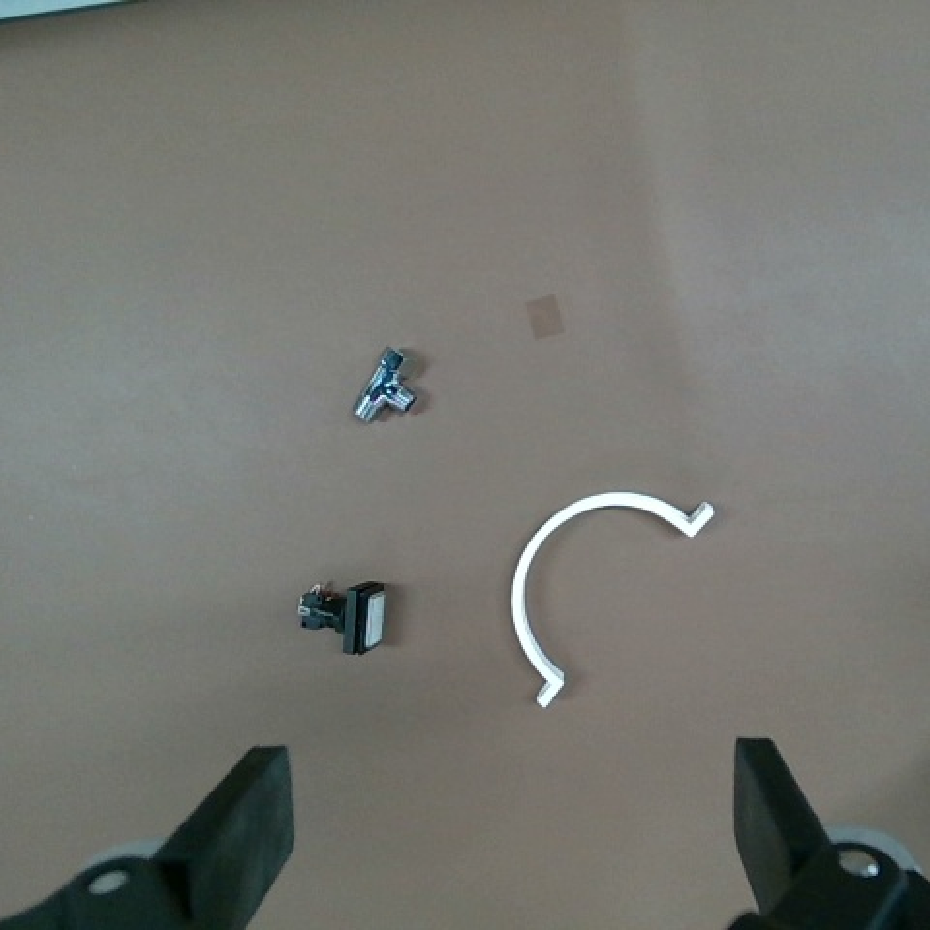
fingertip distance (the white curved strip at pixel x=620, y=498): 0.411 meters
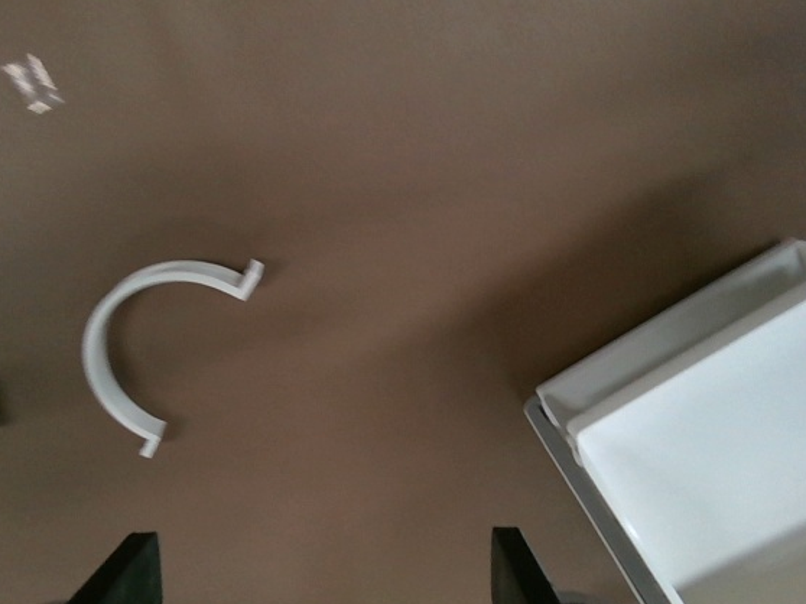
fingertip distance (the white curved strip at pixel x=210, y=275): 0.295 meters
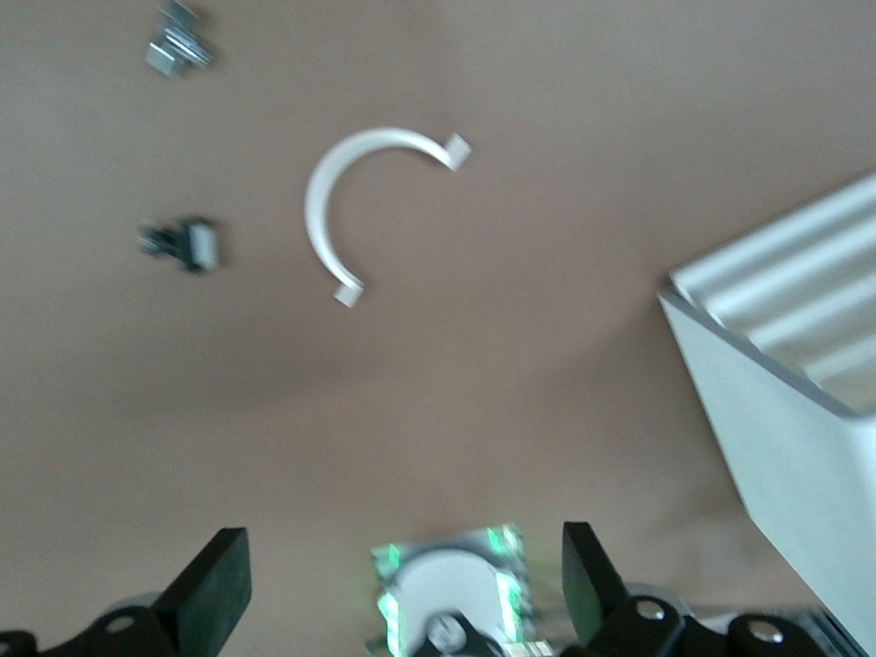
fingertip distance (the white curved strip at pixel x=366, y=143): 0.416 meters
